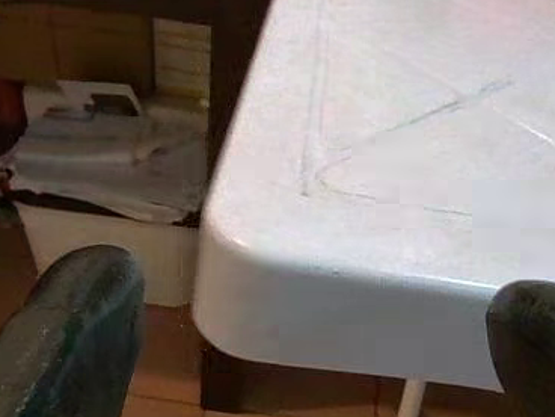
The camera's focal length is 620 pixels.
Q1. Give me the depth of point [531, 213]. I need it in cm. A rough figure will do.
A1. About 19 cm.

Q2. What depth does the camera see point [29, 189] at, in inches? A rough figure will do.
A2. About 38 in.

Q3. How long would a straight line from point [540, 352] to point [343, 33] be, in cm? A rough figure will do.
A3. About 24 cm.

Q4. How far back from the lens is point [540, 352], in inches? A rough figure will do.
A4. About 3 in.

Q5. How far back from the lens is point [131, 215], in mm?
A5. About 987 mm.

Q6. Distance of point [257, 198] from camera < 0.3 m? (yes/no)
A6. Yes.

